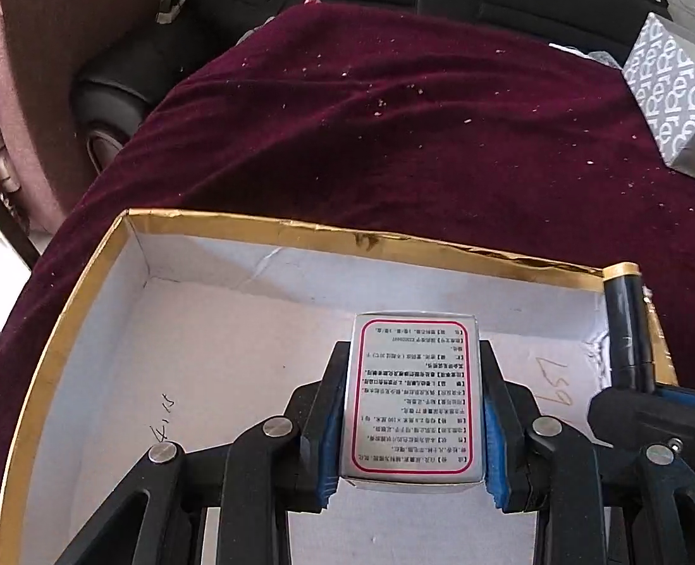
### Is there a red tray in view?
no

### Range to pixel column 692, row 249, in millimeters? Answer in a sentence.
The z-distance from the camera to pixel column 692, row 249 is 200mm.

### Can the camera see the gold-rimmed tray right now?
yes

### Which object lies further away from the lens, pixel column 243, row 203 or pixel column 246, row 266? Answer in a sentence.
Seen from the camera, of pixel column 243, row 203 and pixel column 246, row 266 the further one is pixel column 243, row 203.

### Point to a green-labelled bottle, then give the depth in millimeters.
I don't see any green-labelled bottle in this image.

